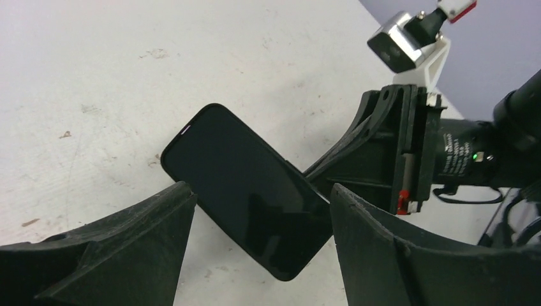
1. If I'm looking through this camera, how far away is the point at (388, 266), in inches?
It's roughly 2.9 in from the lens.
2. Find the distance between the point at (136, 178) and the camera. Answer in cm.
Estimated at 29.4 cm.
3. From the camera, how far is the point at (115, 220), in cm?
It's roughly 9.0 cm from the lens.
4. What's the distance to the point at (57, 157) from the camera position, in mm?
I'd estimate 275 mm.
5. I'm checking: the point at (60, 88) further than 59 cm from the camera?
No
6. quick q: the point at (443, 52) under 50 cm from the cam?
Yes
